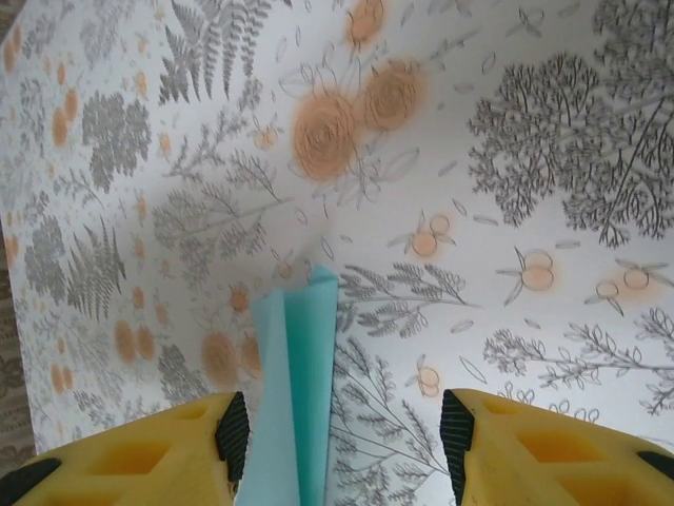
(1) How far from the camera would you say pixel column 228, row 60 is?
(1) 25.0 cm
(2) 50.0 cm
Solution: 1
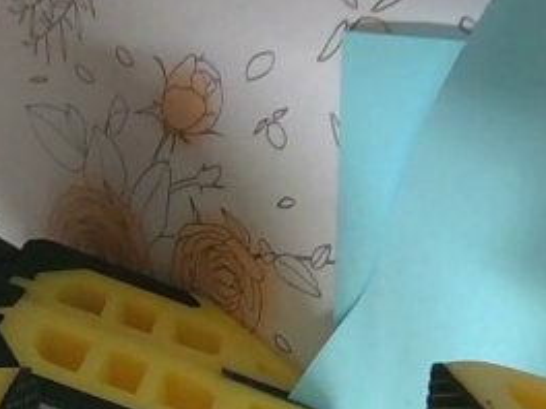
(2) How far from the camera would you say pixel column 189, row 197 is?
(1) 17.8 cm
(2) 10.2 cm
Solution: 1
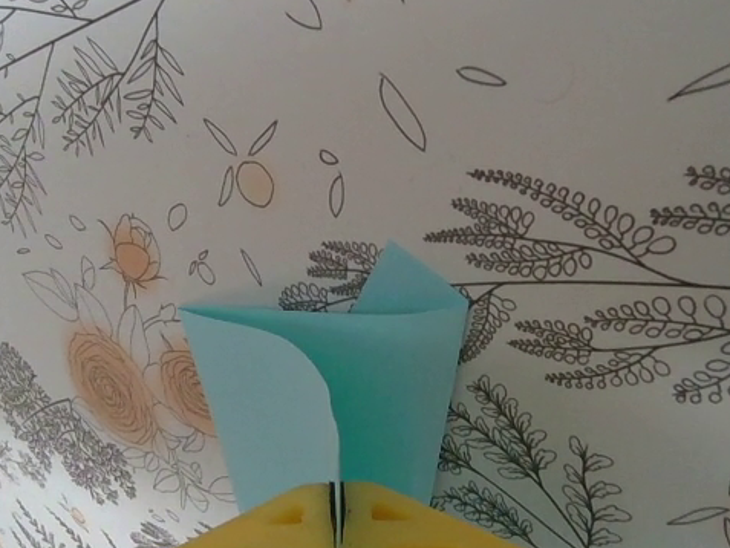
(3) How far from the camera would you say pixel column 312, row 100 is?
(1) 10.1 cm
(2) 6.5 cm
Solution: 1
